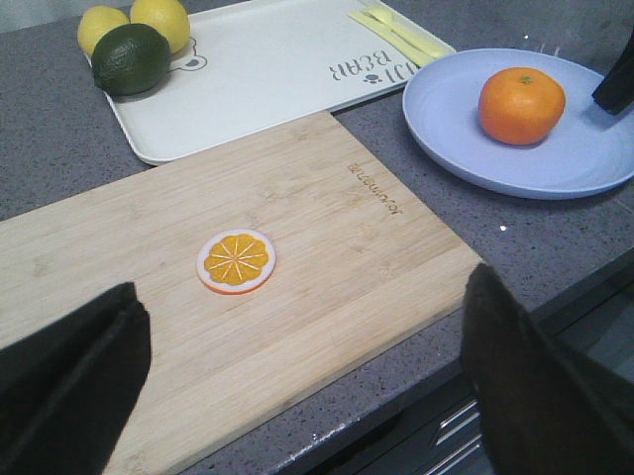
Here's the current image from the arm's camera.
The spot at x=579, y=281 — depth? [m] 0.358
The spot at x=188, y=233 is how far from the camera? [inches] 14.8
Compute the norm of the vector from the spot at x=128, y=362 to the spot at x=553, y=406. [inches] 2.9
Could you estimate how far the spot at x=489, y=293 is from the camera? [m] 0.097
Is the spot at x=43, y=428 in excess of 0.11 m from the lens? No
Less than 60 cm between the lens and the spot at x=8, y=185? Yes
